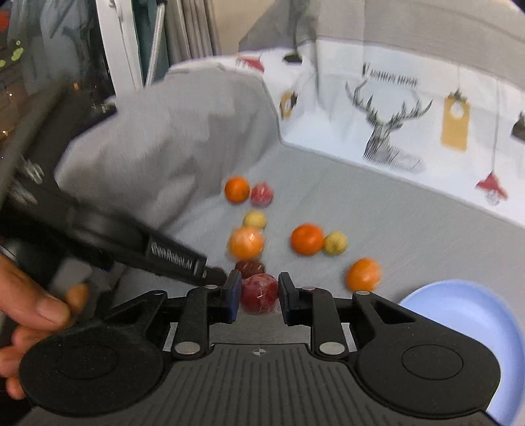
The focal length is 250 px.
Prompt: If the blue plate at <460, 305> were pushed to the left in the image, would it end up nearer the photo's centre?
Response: yes

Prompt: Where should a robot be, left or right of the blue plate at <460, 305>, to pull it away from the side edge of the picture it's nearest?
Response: left

